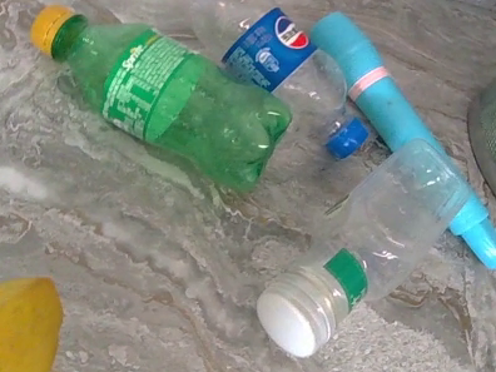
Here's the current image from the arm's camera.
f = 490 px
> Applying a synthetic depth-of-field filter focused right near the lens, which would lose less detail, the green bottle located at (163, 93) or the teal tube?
the green bottle
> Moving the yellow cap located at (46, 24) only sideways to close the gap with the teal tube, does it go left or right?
right
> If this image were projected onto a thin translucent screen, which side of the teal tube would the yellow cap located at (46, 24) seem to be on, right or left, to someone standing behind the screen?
right
